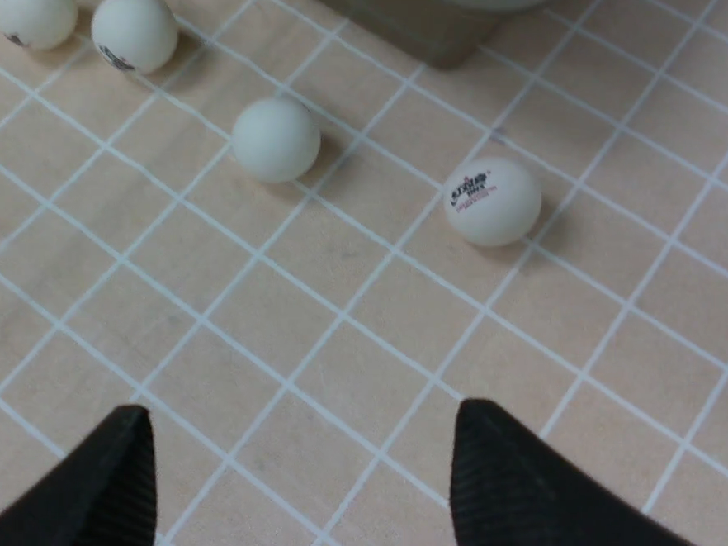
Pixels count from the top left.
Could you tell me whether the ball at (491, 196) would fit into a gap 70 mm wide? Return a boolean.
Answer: true
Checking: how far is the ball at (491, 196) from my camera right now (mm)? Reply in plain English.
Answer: Roughly 309 mm.
